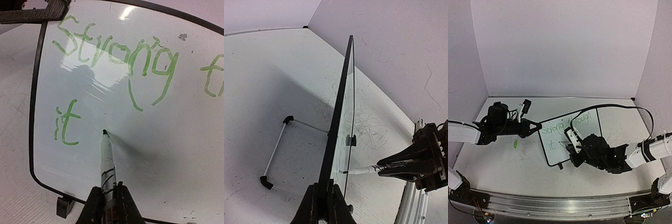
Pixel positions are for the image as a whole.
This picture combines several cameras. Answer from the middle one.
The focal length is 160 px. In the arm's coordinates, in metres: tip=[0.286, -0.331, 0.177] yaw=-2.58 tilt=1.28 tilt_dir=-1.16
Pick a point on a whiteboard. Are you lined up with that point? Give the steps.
Whiteboard: pixel (337, 126)
Where the gripper would land if lowered vertically: (272, 213)
Error right in the image ≈ -0.002 m
Error up in the image ≈ 0.038 m
Image right, in the arm's axes = (cos(yaw), sin(yaw)) = (cos(-2.58), sin(-2.58)) = (-0.846, -0.533)
Image up, in the arm's axes = (-sin(yaw), cos(yaw)) = (0.533, -0.846)
Move = error right · image right + error up · image up = -0.002 · (-0.846, -0.533) + 0.038 · (0.533, -0.846) = (0.022, -0.031) m
Goal = tip + move = (0.286, -0.331) + (0.022, -0.031) = (0.308, -0.362) m
Length of the move = √(0.022² + (-0.031)²) = 0.038 m
Lined up (within 0.02 m)? 0.038 ≥ 0.02, so no
